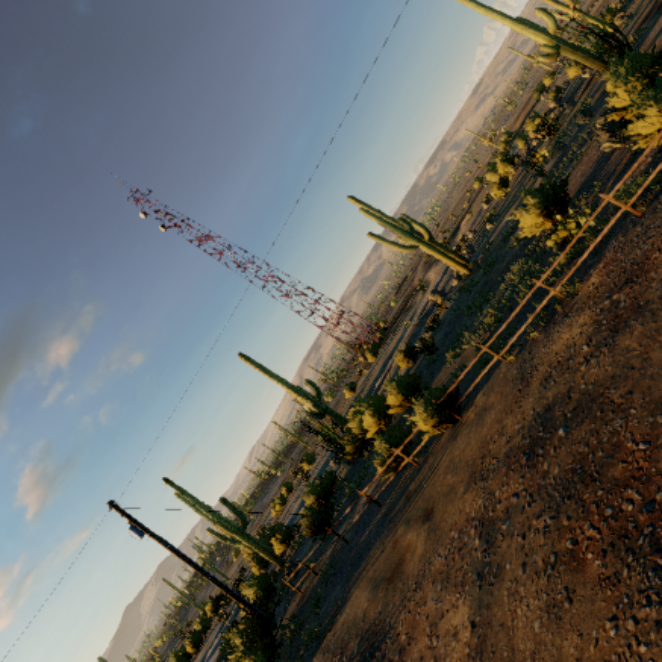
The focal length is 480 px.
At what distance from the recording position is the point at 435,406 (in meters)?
15.8

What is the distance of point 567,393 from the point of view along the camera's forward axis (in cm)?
993

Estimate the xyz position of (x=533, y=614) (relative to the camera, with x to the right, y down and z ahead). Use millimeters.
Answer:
(2590, 3616, 6949)

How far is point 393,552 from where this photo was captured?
1449cm

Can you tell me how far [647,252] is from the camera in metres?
10.2

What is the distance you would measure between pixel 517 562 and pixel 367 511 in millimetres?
12564

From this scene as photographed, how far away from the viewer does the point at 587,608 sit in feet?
20.3

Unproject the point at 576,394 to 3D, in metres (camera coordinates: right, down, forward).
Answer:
(4.47, 1.10, 9.53)

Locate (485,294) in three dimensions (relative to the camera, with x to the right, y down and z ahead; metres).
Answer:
(6.94, -1.79, 22.68)

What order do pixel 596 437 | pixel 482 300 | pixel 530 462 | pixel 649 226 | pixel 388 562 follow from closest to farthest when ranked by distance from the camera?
1. pixel 596 437
2. pixel 530 462
3. pixel 649 226
4. pixel 388 562
5. pixel 482 300

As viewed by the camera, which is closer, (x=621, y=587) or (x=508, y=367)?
(x=621, y=587)

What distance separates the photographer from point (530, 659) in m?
6.57

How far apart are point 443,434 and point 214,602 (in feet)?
188

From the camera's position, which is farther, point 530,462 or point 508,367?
point 508,367

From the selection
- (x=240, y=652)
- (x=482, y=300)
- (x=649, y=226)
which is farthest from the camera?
(x=482, y=300)

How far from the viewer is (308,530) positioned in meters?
24.7

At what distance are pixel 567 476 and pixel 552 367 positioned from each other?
149 inches

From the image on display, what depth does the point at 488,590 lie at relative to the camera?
8.38 meters

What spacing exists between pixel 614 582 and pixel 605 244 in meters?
9.23

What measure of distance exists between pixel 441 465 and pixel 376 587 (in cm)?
372

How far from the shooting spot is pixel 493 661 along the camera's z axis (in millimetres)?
7265

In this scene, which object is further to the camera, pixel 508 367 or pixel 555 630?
pixel 508 367

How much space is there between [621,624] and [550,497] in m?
2.70
